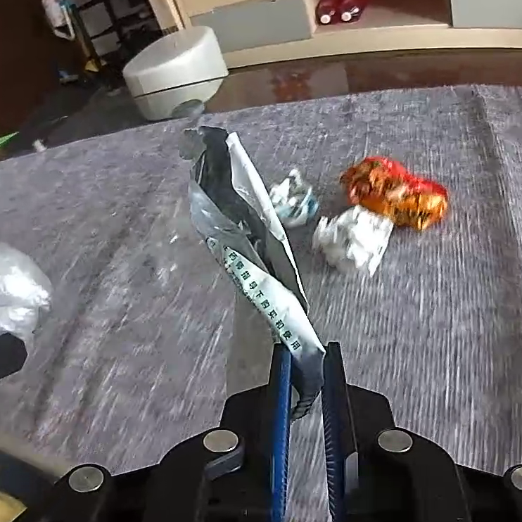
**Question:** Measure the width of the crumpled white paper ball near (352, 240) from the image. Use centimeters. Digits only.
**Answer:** 4.5

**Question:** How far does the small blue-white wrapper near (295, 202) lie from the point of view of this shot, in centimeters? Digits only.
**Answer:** 31.1

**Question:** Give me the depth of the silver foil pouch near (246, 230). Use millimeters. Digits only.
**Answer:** 126

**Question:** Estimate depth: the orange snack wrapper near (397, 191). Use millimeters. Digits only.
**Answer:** 273

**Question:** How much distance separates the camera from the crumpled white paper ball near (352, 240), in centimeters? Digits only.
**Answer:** 25.7

